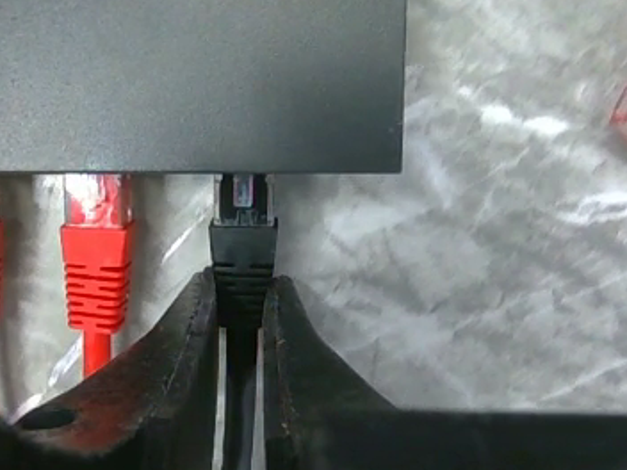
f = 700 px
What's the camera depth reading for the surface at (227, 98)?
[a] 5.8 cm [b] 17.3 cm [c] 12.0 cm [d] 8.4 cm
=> [c]
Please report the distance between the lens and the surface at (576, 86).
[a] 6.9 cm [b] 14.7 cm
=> [b]
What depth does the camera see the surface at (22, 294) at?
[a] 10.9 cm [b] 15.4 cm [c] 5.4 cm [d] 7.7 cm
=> [b]
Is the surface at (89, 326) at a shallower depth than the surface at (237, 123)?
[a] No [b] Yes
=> [a]
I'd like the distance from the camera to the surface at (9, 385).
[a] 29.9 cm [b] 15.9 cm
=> [b]
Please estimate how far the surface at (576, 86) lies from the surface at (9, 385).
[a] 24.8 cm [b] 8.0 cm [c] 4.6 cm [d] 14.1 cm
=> [d]
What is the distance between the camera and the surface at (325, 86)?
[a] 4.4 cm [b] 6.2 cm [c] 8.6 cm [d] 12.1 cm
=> [d]
